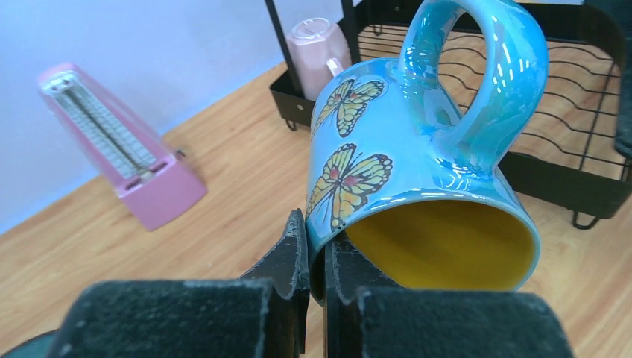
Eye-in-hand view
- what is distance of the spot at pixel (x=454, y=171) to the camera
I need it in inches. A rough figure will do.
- The spot at pixel (x=454, y=171) sits about 4 in away.
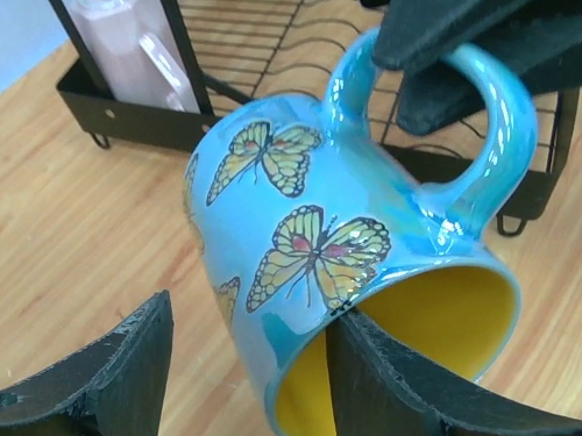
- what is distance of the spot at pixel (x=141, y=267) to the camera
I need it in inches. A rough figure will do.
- The spot at pixel (x=141, y=267) sits about 16 in away.
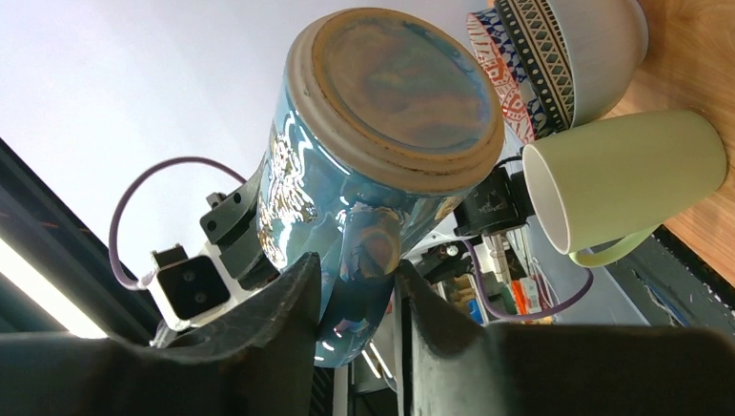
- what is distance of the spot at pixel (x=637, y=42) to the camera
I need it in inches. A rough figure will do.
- The spot at pixel (x=637, y=42) sits about 11 in away.
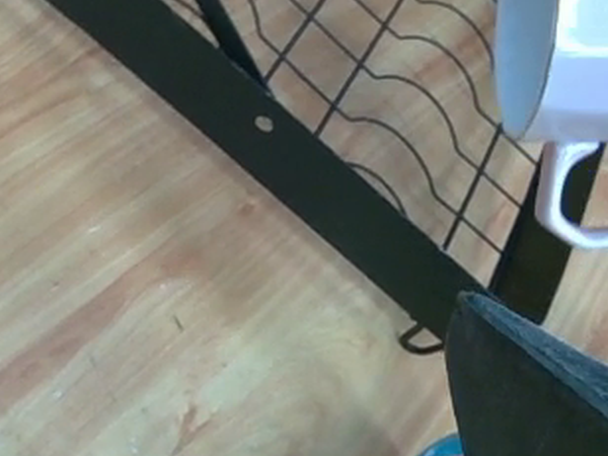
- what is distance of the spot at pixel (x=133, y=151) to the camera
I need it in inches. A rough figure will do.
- The spot at pixel (x=133, y=151) sits about 16 in away.
